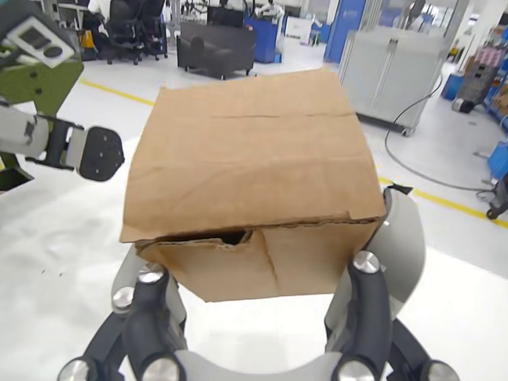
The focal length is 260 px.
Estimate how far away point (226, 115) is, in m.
0.102
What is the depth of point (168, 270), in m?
0.092
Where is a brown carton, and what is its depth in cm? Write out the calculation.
Position in the image: (253, 190)
Edge pixels: (124, 204), (376, 175)
Apparent size = √((376 - 124)² + (204 - 175)²) = 254 px
Real size ≈ 8.1 cm
Depth = focal length · real size / apparent size = 260 · 8.1 / 254 = 8.3 cm
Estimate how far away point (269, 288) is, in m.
0.120
